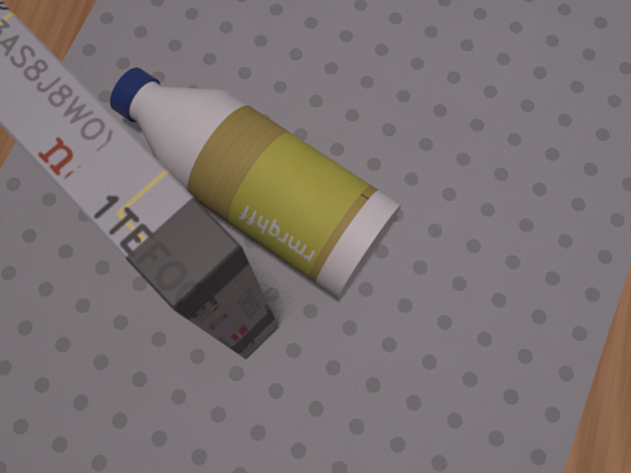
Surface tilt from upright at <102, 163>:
90 deg
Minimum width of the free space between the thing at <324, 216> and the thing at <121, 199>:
1 cm
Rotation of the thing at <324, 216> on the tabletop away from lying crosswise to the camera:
35 deg
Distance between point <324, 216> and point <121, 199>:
17 cm
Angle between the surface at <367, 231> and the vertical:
88 deg
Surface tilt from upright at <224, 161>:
71 deg
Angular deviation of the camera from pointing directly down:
14 deg
